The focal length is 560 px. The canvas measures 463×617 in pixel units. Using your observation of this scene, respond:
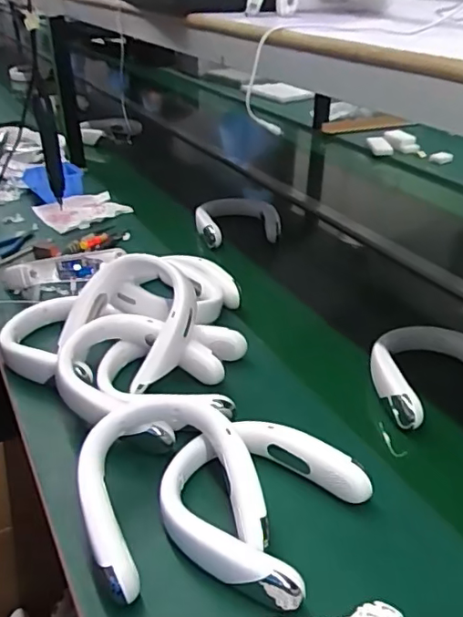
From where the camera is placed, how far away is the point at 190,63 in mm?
2493

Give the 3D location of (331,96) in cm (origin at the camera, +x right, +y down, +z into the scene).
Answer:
(36.3, -77.3, 208.2)

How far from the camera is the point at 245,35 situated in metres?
0.707

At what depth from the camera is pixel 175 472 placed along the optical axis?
2.067 feet

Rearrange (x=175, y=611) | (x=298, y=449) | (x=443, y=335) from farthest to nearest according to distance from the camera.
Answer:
(x=443, y=335) → (x=298, y=449) → (x=175, y=611)

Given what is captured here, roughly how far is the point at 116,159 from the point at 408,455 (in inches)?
50.55

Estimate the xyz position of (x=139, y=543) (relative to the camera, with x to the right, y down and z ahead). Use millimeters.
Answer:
(-99, 254, 589)

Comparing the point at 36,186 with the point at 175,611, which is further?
the point at 36,186

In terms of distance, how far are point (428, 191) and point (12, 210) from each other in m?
1.274

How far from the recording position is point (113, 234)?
3.867 feet

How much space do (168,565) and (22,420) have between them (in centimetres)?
28.8

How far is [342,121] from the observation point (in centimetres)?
210.6

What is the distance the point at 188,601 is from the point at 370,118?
6.315 ft

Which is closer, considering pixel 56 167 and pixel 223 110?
pixel 56 167

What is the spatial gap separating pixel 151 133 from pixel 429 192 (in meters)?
0.917

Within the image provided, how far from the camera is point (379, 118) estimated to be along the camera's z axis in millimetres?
2091

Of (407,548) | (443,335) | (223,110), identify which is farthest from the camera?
(223,110)

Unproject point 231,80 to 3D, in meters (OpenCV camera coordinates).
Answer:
(-0.004, -0.975, 2.440)

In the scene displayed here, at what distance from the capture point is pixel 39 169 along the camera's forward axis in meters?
1.315

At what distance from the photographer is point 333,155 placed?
2016 millimetres

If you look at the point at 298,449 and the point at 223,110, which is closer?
the point at 298,449

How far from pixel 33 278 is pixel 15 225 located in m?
0.284

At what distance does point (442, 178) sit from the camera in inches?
71.01
